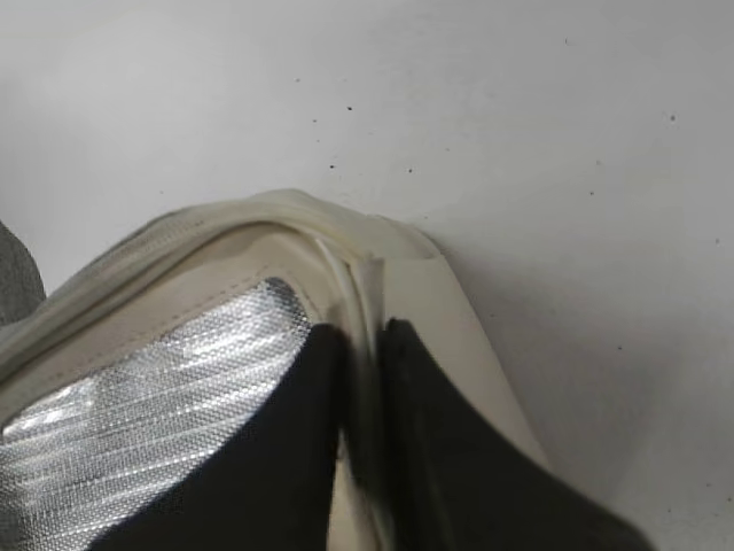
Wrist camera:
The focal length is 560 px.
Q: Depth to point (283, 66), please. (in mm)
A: 210mm
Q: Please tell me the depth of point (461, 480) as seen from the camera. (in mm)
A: 67mm
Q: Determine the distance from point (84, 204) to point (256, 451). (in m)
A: 0.204m
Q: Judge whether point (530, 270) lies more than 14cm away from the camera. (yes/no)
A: yes
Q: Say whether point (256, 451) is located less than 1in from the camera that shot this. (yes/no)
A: no
